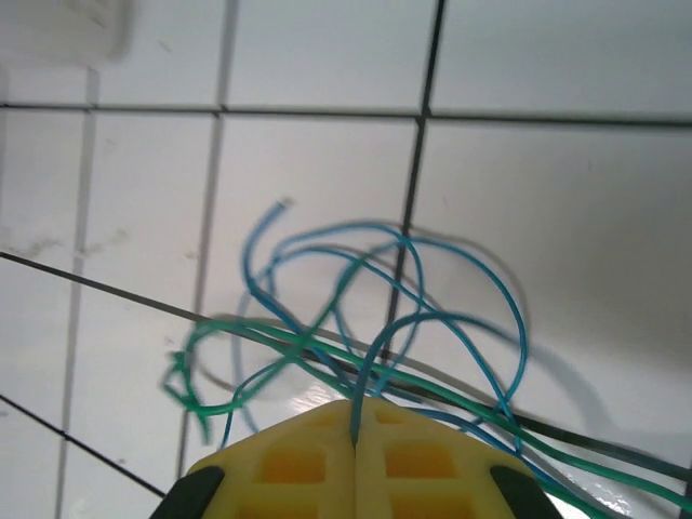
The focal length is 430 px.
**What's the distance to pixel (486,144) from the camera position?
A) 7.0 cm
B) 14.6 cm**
B)

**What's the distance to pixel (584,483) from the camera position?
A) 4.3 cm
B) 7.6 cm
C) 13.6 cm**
C)

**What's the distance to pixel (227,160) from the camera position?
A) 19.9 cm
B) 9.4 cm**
A)

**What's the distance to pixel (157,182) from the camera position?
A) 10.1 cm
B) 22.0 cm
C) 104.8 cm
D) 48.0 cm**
B)

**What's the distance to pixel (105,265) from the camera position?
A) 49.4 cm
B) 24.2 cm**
B)

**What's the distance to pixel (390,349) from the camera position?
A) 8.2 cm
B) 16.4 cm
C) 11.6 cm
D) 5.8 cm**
B)

